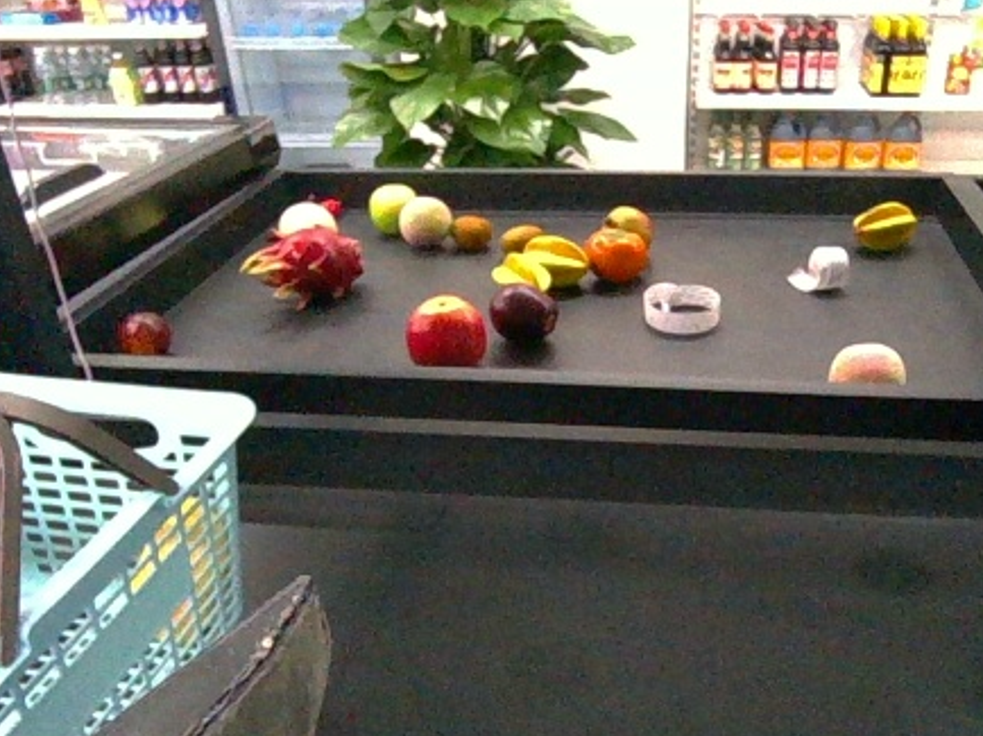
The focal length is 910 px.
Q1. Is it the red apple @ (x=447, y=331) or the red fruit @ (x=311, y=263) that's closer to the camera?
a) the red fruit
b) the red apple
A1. b

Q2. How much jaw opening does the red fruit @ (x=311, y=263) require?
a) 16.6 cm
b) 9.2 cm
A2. b

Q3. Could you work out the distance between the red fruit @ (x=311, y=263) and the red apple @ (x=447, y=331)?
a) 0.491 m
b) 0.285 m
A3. b

